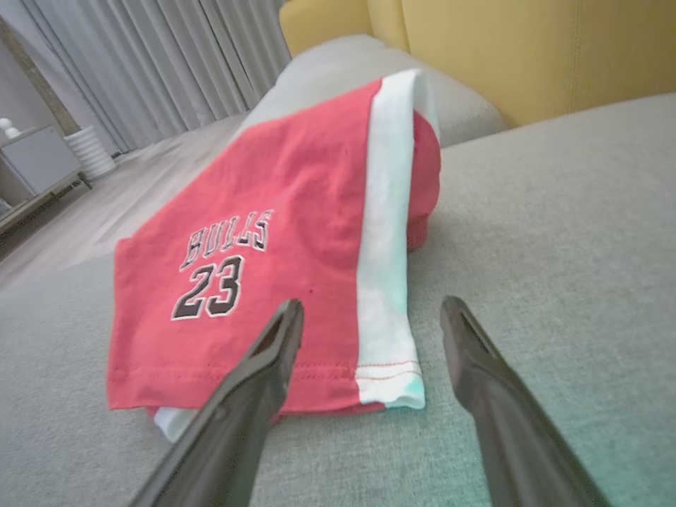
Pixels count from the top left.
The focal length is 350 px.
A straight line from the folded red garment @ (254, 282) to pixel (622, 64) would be 526 millimetres long.
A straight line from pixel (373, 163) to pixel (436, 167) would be 37 millimetres long.
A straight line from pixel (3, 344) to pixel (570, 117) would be 546 millimetres long.
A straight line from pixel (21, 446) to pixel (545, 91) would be 641 millimetres long.
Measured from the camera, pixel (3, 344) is 292 millimetres away.
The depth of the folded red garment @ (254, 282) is 160 millimetres.
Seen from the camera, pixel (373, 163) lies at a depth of 163 millimetres.
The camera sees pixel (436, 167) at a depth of 178 millimetres.
